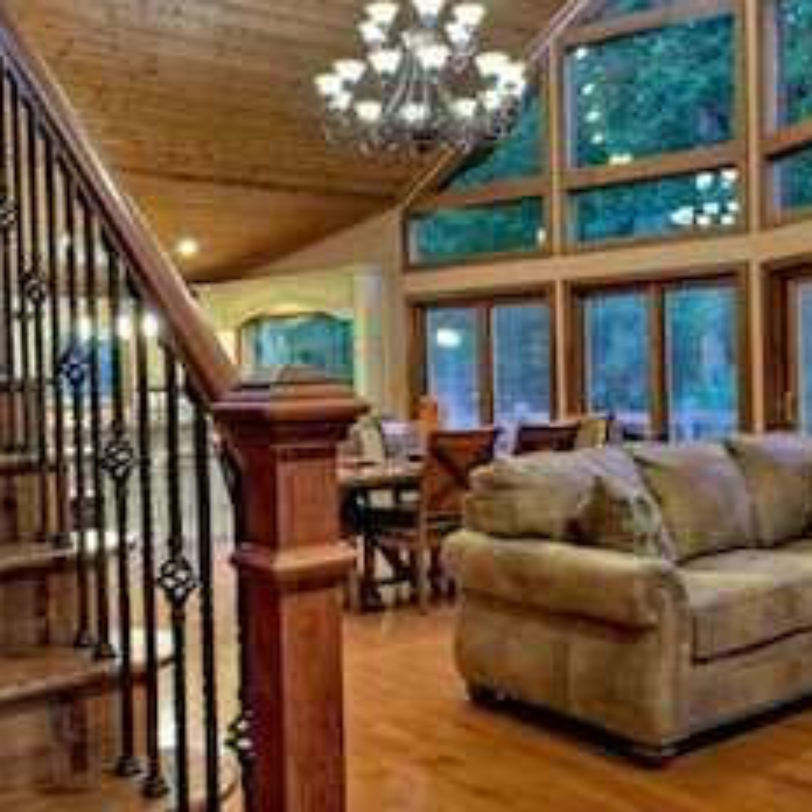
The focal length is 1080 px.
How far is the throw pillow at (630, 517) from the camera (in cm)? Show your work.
Edges: (574, 524), (672, 544)
True size ≈ 32.4 cm
Size in the image = √((672 - 574)² + (544 - 524)²) = 100 px
Distance from the camera = focal length × true size / size in the image = 1080 × 32.4 / 100 = 349.9 cm
